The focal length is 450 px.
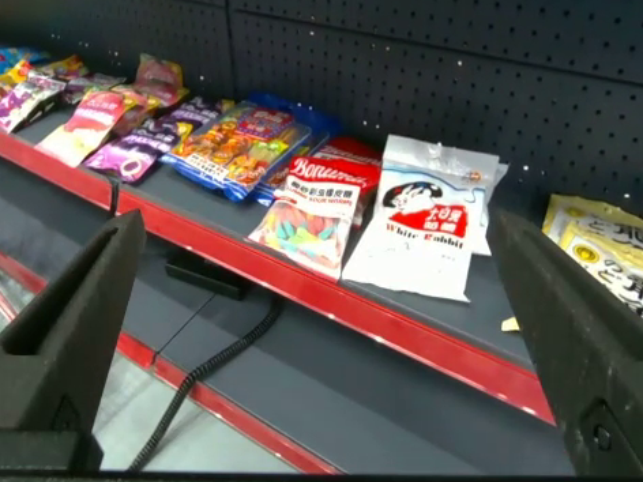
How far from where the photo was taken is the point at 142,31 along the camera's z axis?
833 mm

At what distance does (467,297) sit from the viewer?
51.0 cm

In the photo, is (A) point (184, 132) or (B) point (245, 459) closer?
(A) point (184, 132)

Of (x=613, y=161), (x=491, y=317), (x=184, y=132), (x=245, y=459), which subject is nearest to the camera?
(x=491, y=317)

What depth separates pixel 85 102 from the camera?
2.441 feet

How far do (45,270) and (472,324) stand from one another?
0.983 meters

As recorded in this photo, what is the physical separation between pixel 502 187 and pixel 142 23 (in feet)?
2.286

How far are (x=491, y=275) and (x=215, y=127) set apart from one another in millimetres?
448

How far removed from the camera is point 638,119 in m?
0.555

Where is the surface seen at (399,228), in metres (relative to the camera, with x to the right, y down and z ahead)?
(0.092, -0.015, 0.539)

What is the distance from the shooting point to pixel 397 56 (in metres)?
0.636

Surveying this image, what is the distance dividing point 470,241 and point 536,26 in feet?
0.855

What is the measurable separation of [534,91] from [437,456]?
596mm

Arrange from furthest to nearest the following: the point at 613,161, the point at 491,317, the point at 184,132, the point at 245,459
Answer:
the point at 245,459, the point at 184,132, the point at 613,161, the point at 491,317

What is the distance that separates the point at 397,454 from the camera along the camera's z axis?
2.573 ft

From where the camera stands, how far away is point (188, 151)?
64.4 cm

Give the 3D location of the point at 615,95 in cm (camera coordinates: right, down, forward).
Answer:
(33.8, -16.8, 55.1)

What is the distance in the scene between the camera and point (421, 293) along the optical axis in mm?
506

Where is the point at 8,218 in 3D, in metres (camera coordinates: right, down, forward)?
(-0.839, -0.060, 1.137)

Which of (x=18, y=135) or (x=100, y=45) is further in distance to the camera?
(x=100, y=45)

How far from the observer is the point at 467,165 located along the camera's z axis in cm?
59.2

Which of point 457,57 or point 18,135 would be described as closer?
point 457,57

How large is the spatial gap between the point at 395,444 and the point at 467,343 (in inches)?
15.86
